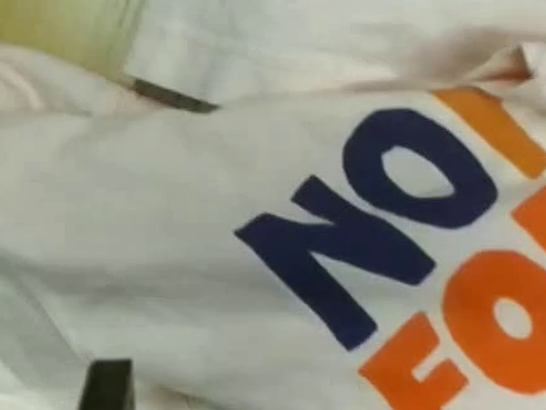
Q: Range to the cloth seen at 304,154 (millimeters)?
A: 242 millimeters
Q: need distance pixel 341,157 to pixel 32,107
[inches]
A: 4.6 inches
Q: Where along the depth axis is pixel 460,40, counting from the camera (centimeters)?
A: 24.9 centimeters
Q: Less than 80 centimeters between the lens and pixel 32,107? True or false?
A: true
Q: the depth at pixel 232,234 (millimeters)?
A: 241 millimeters
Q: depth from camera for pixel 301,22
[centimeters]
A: 26.3 centimeters
